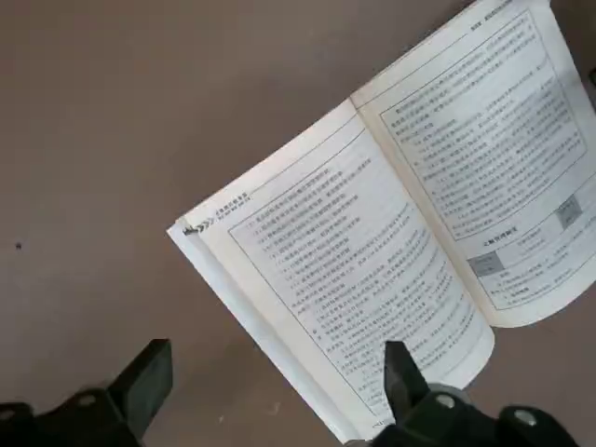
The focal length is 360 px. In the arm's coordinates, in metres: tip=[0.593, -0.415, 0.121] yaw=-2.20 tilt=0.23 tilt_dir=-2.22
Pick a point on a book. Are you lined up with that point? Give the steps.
Book: at (425, 219)
Spot straight below the gripper: (257, 284)
Offset right in the image ~ 0.134 m
Offset up in the image ~ 0.040 m
Image right, in the arm's axes = (cos(yaw), sin(yaw)) = (cos(-2.20), sin(-2.20)) = (-0.589, -0.808)
Image up, in the arm's axes = (-sin(yaw), cos(yaw)) = (0.808, -0.589)
Move = offset right * image right + offset up * image up = 0.134 * (-0.589, -0.808) + 0.040 * (0.808, -0.589) = (-0.047, -0.132) m
Target = tip + move = (0.593, -0.415) + (-0.047, -0.132) = (0.546, -0.547) m
Distance to move = sqrt((-0.047)**2 + (-0.132)**2) = 0.140 m
Lined up (within 0.02 m)? 0.140 >= 0.02, so no
